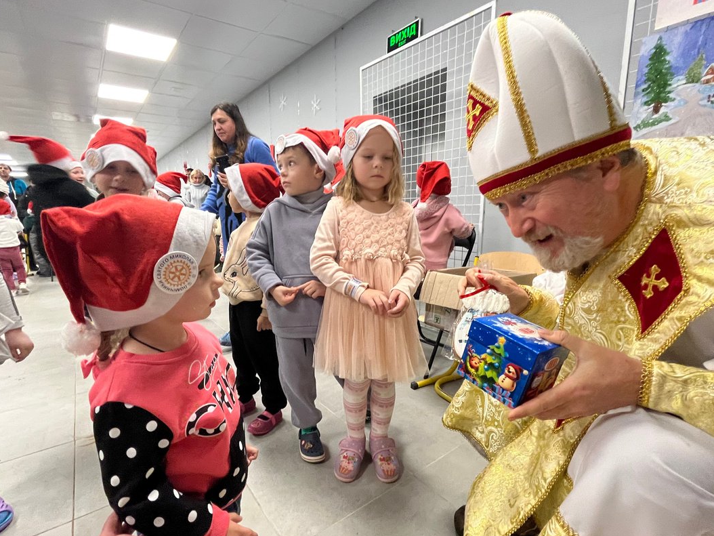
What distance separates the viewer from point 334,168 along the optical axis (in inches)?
59.5

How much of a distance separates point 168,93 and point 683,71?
245 inches

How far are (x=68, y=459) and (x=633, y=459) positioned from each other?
209 centimetres

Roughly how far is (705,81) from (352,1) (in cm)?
280

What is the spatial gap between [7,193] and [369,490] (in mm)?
5732

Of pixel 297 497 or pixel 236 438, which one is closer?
pixel 236 438

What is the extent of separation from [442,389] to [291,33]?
151 inches

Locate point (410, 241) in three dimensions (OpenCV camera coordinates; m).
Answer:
(0.21, -0.10, 1.39)

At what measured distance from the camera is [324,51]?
13.1 ft

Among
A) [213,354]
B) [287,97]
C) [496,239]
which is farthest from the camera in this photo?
[287,97]

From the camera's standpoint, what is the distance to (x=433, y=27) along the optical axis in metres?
2.80

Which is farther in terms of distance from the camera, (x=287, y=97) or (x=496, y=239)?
(x=287, y=97)

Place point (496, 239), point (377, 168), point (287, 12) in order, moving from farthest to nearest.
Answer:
point (287, 12) → point (496, 239) → point (377, 168)

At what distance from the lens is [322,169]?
1451mm

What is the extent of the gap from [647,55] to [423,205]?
4.10 ft

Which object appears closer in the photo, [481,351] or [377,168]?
[481,351]

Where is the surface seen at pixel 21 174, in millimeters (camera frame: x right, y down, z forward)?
(-14070, -3888, 14283)

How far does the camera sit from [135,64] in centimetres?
441

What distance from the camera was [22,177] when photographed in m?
13.2

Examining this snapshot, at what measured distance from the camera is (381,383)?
1.42 meters

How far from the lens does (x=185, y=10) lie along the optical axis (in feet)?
10.9

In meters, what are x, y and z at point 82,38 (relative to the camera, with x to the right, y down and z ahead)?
(-2.95, -2.45, 3.76)

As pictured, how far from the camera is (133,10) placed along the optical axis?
3290mm
